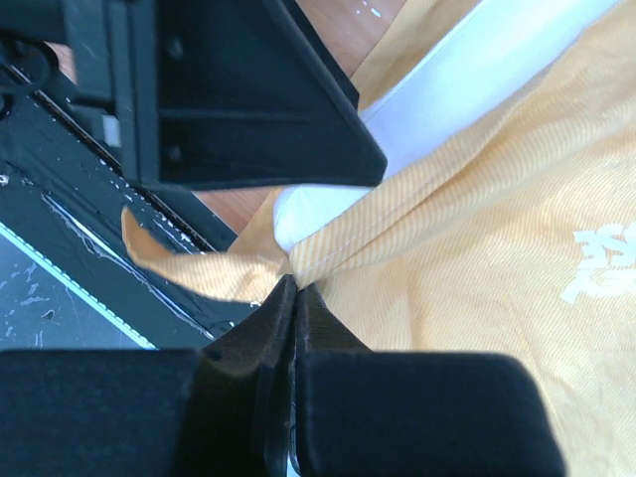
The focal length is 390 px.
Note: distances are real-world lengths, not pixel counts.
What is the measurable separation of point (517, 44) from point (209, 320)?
339 millimetres

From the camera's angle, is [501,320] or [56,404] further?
[501,320]

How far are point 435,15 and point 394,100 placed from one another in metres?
0.11

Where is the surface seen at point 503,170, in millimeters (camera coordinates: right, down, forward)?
(99, -35, 203)

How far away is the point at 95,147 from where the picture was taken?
13.41 inches

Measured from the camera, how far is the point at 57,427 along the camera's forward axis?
0.03 metres

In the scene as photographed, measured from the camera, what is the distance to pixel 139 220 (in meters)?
0.36

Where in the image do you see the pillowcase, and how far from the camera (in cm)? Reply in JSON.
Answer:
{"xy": [477, 248], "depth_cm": 28.5}

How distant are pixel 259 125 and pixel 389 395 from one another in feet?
0.35

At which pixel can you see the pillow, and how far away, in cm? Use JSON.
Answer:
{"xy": [467, 79], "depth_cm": 21.4}

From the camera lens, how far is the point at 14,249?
0.37 metres

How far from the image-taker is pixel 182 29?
0.10 metres

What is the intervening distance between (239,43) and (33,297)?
403 millimetres

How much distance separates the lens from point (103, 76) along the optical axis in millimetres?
108

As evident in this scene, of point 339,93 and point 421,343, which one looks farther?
point 421,343

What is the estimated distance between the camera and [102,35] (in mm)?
102

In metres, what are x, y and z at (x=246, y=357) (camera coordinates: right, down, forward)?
(-0.013, 0.023, 0.074)

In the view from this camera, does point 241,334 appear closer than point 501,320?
Yes

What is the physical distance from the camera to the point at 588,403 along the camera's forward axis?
1.048ft
